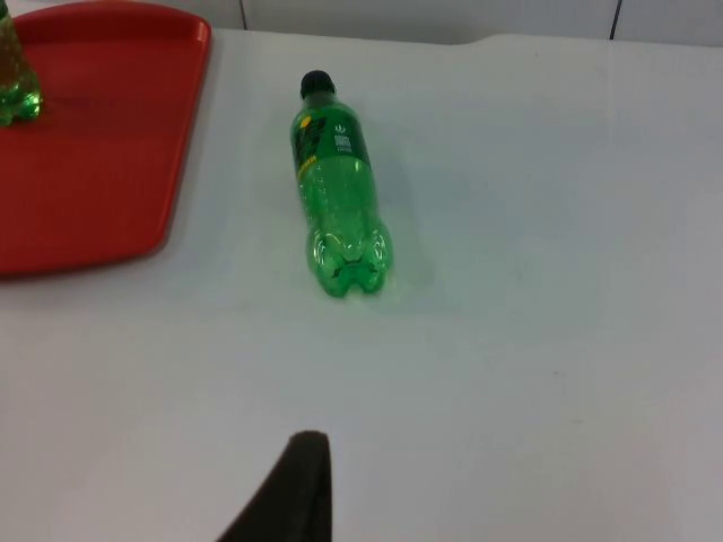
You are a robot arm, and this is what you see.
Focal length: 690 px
The depth at the point at (711, 261) is 513 mm.
The distance of the point at (241, 110) from the point at (111, 482) is about 376 mm.
The range from the camera to the point at (625, 132) is 613 mm.
As the crow flies, the point at (711, 261) to the point at (578, 523) is 237 mm.
Measured from the camera, the point at (89, 328) is 501 mm away.
